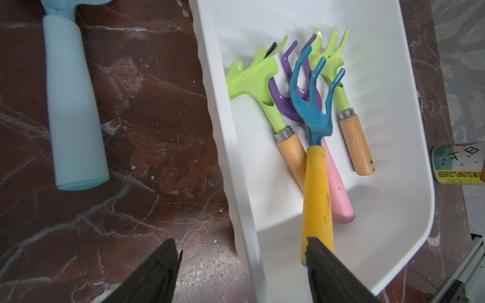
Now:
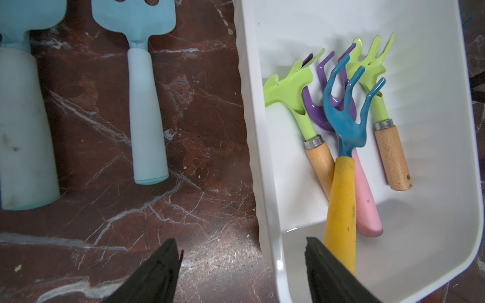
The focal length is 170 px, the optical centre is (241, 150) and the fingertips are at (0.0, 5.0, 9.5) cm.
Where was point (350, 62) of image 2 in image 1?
[312, 54]
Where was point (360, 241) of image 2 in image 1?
[336, 228]
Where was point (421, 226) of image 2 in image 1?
[386, 206]
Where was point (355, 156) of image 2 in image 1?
[324, 145]
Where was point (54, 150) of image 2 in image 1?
out of view
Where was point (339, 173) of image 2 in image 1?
[311, 163]
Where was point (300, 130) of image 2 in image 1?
[269, 123]
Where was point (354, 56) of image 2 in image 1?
[315, 48]
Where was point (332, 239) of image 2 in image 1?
[310, 231]
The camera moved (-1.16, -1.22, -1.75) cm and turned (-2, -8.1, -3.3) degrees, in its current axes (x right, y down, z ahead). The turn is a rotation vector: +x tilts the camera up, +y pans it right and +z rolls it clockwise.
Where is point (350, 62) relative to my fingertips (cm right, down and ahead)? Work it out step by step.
In image 1: (312, 54)
Lens distortion: small
With the camera's turn undone = (312, 54) rotated by (2, 8.1, 3.3) degrees = (351, 44)
Shift in y = 44 - 62 = -18 px
Pixels from centre = 44 - 150 = -106 px
Depth = (focal length * move down - pixels from centre * move ahead) / shift = (170 * (-1.22) - (-106) * (-1.75)) / (-18) = (-207.4 - 185.5) / (-18) = -392.9 / (-18) = 21.8 cm
Right of the camera: about 14.0 cm
Down from the camera: about -10.6 cm
Offset = (right, down, depth) - fingertips = (14.0, -10.6, 21.8) - (0.0, 5.0, 9.5) = (14.0, -15.6, 12.3) cm
Would closing now pinch that exact spot? no
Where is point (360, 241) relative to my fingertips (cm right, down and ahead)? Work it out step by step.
In image 1: (336, 228)
Lens distortion: small
With the camera's turn undone = (336, 228) rotated by (2, 8.1, 3.3) degrees = (363, 234)
Shift in y = 234 - 241 = -7 px, too small to triangulate
Estimated depth: about 20.5 cm
Right of the camera: about 14.4 cm
Down from the camera: about 10.2 cm
Offset = (right, down, depth) - fingertips = (14.4, 10.2, 20.5) - (0.0, 5.0, 9.5) = (14.4, 5.2, 11.0) cm
Would closing now pinch that exact spot? no
